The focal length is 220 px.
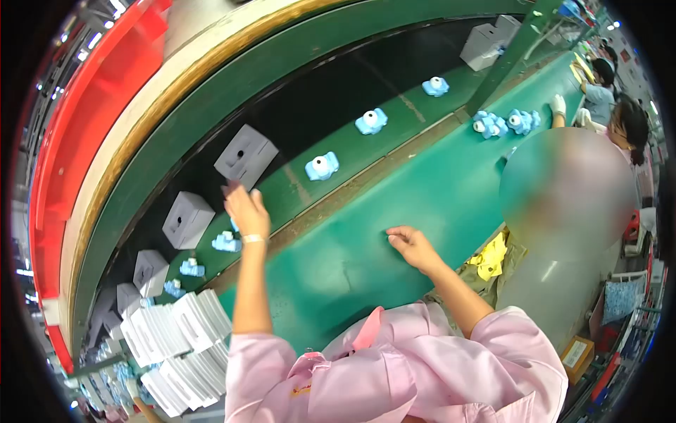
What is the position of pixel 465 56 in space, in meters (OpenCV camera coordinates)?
(0.473, -0.603, 0.568)

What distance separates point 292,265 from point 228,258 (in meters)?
0.213

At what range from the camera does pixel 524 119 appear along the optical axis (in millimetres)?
481

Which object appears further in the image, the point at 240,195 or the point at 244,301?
the point at 240,195

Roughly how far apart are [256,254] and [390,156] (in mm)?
412

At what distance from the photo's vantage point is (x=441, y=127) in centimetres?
55.6

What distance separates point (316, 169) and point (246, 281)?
1.049 feet

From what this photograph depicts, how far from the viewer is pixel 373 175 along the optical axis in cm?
55.1

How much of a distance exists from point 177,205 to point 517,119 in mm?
1090

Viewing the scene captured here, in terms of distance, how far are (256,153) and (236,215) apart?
0.185 m

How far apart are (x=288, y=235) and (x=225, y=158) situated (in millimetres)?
267

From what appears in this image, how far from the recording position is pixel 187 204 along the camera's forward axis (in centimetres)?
49.4

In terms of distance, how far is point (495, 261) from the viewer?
0.723 metres

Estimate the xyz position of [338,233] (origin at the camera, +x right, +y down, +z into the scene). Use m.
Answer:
(-0.011, 0.052, 0.528)

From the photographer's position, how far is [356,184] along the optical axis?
552 mm

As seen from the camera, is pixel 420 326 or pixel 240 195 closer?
pixel 420 326

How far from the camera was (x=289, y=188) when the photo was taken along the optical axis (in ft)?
1.885

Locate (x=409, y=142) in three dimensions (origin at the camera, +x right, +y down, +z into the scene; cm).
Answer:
(18.5, -19.6, 56.4)

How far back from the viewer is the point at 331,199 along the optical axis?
55.5 centimetres

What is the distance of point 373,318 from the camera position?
0.404m
